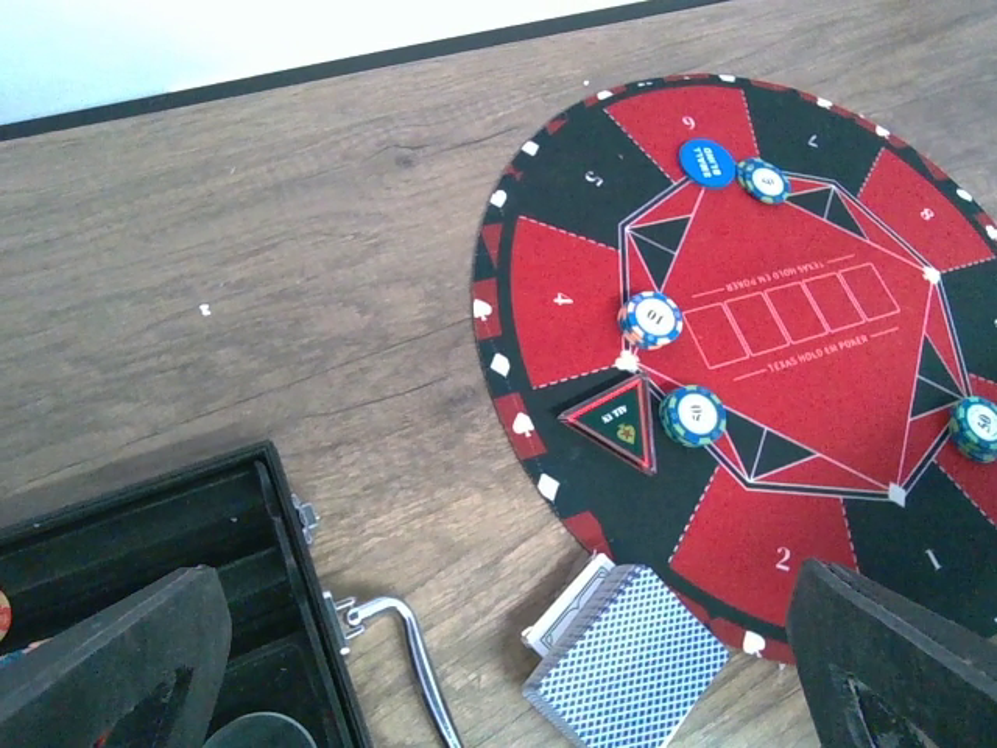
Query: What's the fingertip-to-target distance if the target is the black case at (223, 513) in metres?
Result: 0.273
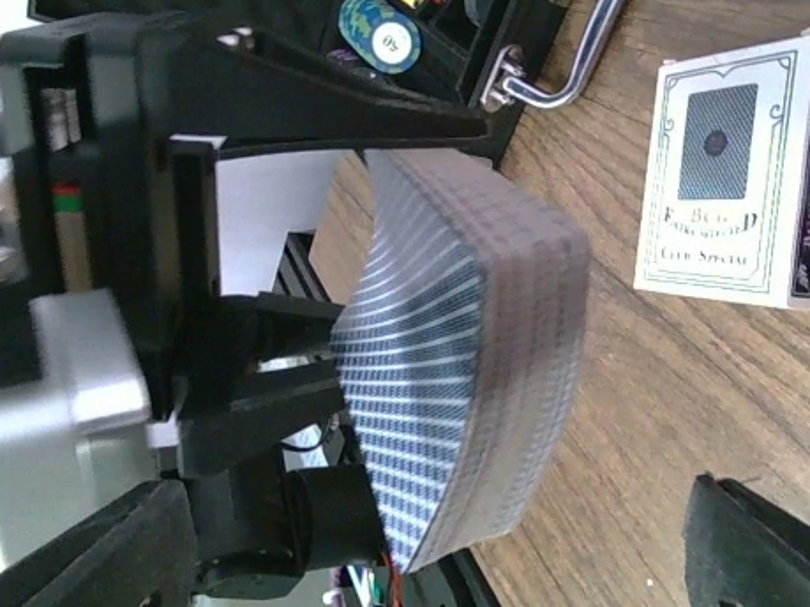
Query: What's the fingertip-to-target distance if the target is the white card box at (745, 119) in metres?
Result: 0.198
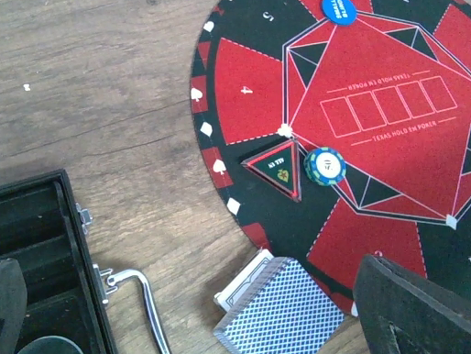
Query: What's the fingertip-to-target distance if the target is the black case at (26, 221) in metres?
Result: 0.254
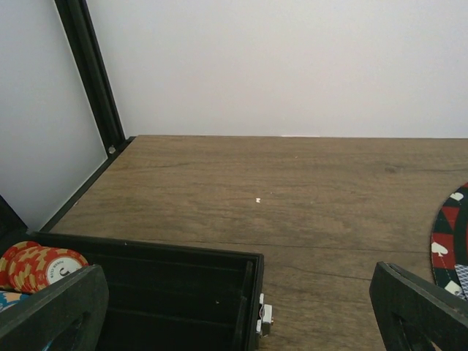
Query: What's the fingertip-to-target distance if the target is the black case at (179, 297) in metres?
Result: 0.135
